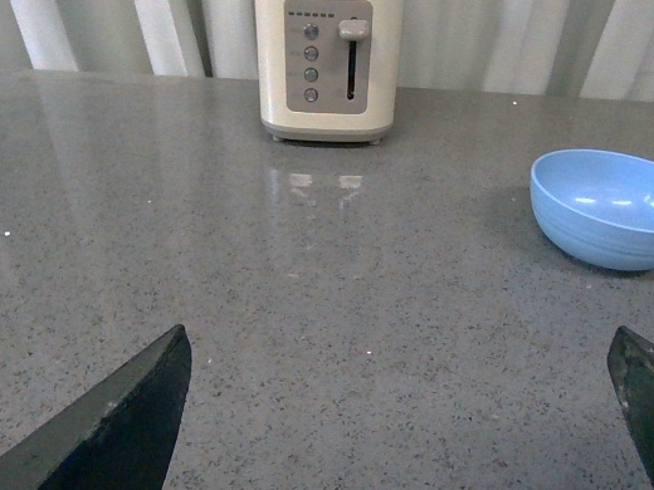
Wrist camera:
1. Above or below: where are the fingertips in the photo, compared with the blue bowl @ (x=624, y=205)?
below
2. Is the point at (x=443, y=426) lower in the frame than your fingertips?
yes
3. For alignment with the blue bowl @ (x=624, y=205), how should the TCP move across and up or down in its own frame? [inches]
9.2 in right; 4.8 in down
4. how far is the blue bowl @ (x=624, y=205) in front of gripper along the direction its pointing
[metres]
approximately 0.313 m
